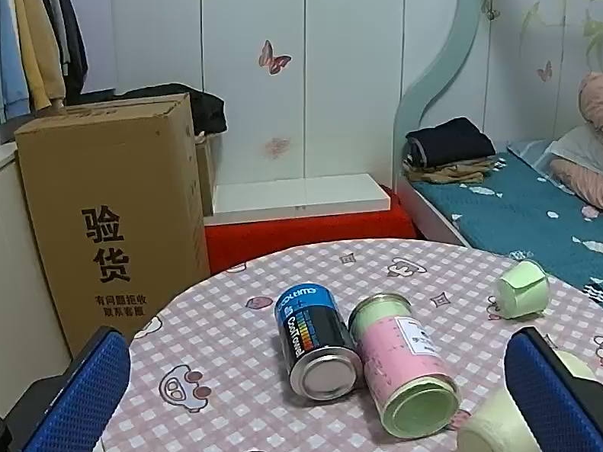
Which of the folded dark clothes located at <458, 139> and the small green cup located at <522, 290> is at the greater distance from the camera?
The folded dark clothes.
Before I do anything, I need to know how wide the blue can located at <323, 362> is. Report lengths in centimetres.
Around 5.8 cm.
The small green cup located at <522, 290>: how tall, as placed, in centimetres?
Around 5.7 cm.
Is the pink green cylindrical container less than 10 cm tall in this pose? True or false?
True.
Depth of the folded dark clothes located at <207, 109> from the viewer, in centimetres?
Around 161.9 cm.
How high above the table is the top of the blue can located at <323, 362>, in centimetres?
Around 6.4 cm.
